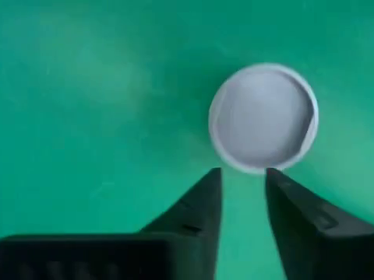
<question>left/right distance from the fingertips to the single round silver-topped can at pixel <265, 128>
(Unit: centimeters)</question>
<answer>1.5 right</answer>
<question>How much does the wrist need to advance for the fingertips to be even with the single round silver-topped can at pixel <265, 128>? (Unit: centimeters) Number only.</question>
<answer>5.6</answer>
